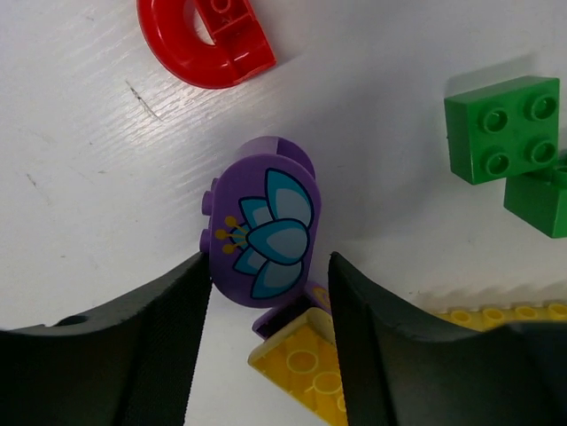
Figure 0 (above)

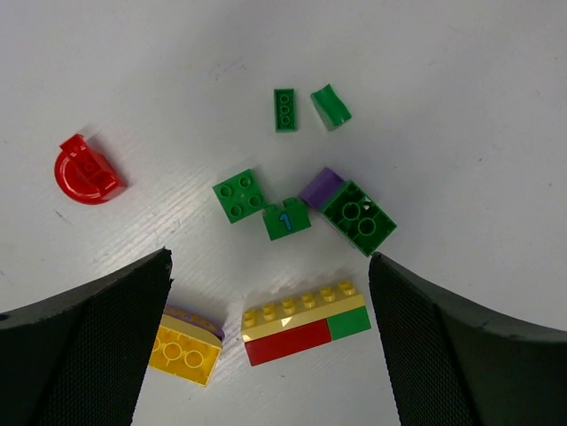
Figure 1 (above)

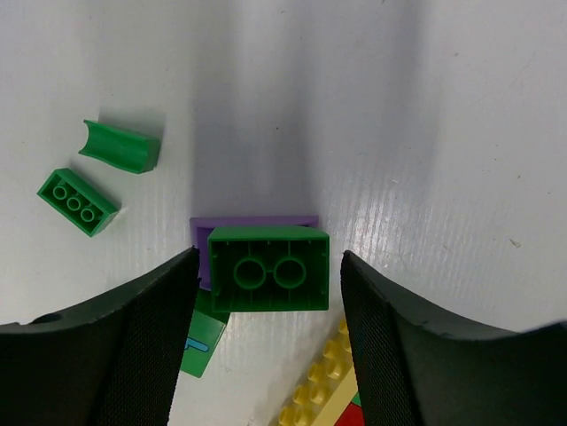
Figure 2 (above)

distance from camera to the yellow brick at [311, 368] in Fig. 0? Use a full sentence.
The depth of the yellow brick at [311, 368] in Fig. 0 is 5.5 inches.
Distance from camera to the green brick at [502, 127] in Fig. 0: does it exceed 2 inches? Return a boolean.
true
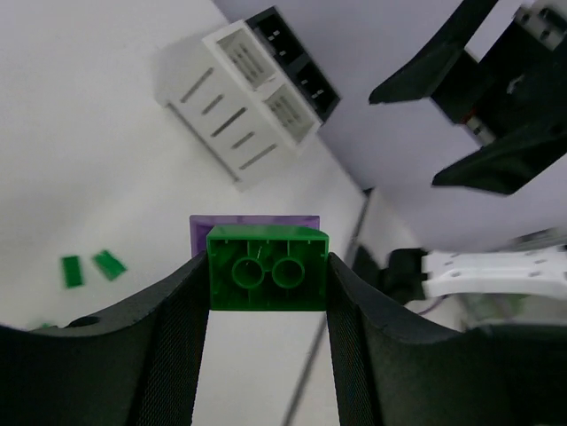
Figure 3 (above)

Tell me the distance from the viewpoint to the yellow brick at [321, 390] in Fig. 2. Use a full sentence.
The yellow brick at [321, 390] in Fig. 2 has a depth from the camera of 6.7 inches.
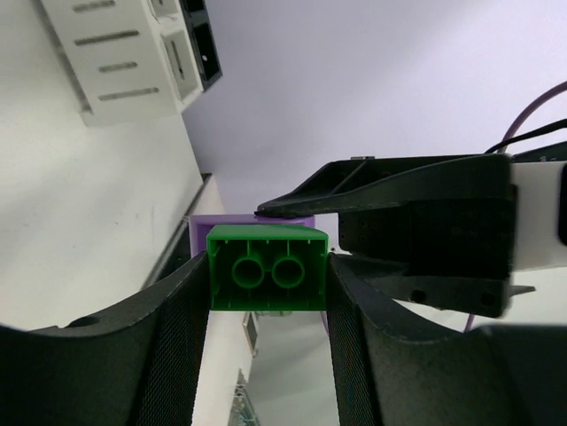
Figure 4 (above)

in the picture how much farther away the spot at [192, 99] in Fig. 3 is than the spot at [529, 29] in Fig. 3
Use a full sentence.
The spot at [192, 99] in Fig. 3 is farther from the camera than the spot at [529, 29] in Fig. 3 by 8.6 inches.
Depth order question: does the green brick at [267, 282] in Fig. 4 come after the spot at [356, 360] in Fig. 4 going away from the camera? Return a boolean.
true
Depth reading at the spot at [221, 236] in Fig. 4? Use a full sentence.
The spot at [221, 236] in Fig. 4 has a depth from the camera of 5.2 inches.
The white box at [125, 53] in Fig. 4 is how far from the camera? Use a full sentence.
In camera coordinates, the white box at [125, 53] in Fig. 4 has a depth of 15.2 inches.
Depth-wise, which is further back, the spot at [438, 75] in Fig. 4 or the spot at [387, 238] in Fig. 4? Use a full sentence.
Of the spot at [438, 75] in Fig. 4 and the spot at [387, 238] in Fig. 4, the more distant from the viewpoint is the spot at [438, 75] in Fig. 4.
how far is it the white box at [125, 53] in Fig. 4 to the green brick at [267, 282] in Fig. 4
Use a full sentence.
The direct distance between the white box at [125, 53] in Fig. 4 and the green brick at [267, 282] in Fig. 4 works out to 14.5 inches.
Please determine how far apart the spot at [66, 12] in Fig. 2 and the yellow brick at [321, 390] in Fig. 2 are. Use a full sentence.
The direct distance between the spot at [66, 12] in Fig. 2 and the yellow brick at [321, 390] in Fig. 2 works out to 8.3 inches.
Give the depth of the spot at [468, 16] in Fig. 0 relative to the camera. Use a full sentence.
The spot at [468, 16] in Fig. 0 appears at a camera distance of 4.9 inches.
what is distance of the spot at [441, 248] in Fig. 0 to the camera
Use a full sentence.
By my estimate, the spot at [441, 248] in Fig. 0 is 6.4 inches from the camera.
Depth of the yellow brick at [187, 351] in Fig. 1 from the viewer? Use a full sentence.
Along the camera's viewing axis, the yellow brick at [187, 351] in Fig. 1 is 9.6 inches out.
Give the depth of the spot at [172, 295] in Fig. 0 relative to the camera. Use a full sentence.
Seen from the camera, the spot at [172, 295] in Fig. 0 lies at a depth of 3.9 inches.
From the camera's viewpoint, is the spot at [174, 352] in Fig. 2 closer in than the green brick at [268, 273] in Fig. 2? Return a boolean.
true
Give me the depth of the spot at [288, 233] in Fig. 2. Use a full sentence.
The distance between the camera and the spot at [288, 233] in Fig. 2 comes out to 5.4 inches.
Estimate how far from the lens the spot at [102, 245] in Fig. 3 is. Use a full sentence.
The spot at [102, 245] in Fig. 3 is at a depth of 15.0 inches.
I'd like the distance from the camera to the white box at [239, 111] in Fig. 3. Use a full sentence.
The camera is separated from the white box at [239, 111] in Fig. 3 by 18.0 inches.
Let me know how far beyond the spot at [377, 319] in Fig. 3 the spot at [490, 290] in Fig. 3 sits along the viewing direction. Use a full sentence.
Compared with the spot at [377, 319] in Fig. 3, the spot at [490, 290] in Fig. 3 is farther from the lens by 17.4 inches.
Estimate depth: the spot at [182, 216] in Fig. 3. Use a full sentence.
Along the camera's viewing axis, the spot at [182, 216] in Fig. 3 is 18.4 inches out.
